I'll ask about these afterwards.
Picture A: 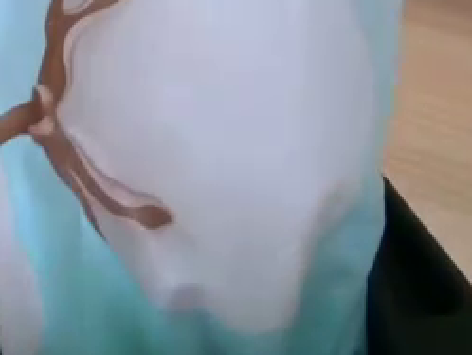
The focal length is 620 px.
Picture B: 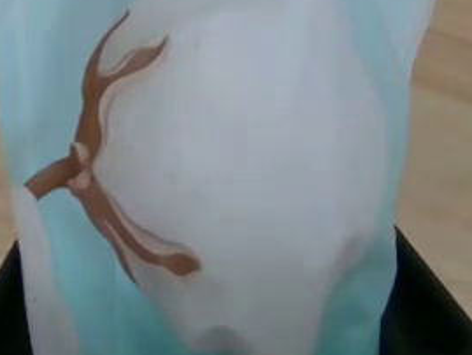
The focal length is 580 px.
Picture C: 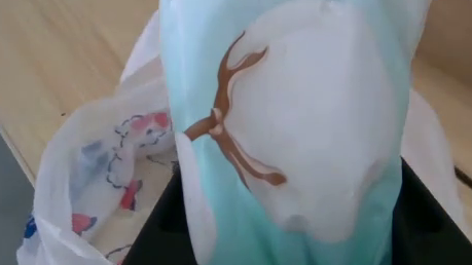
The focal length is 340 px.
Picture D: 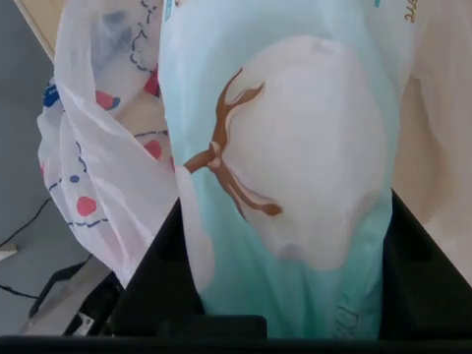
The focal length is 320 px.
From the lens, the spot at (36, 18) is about 28.7cm away.
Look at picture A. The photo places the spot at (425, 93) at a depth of 39.1cm.
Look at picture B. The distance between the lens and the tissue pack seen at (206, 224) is 6.9cm.
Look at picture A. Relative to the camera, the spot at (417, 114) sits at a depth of 38.0cm.
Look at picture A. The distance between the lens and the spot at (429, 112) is 38.1cm.
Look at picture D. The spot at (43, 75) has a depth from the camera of 127.6cm.
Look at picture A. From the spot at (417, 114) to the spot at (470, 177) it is 4.8cm.
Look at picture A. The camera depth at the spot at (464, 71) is 40.6cm.
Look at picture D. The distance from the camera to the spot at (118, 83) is 24.1cm.
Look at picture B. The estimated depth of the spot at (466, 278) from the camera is 24.9cm.
